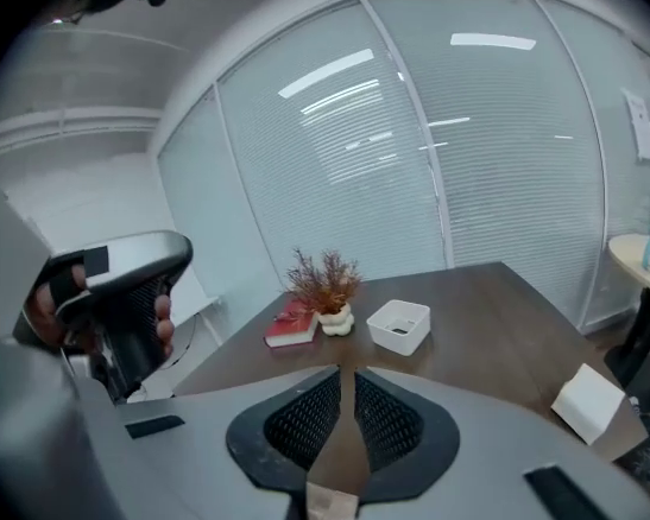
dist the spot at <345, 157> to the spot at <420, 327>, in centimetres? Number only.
86.8
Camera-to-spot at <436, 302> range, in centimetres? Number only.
54.5
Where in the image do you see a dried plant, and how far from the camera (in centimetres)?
<323, 287>, 50.3 centimetres
